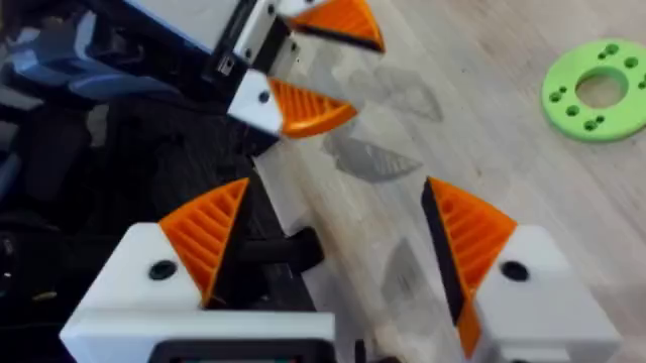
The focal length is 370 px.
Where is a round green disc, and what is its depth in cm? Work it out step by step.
Location: (611, 56)
Edge pixels: (593, 42), (593, 140)
Span in the image = 140 − 42 = 98 px
Physical span ≈ 8.9 cm
Depth = focal length × physical span / span in the image = 370 × 8.9 / 98 = 33.6 cm
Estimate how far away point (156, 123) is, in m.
1.960
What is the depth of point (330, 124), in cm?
24.4
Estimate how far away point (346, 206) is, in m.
0.440
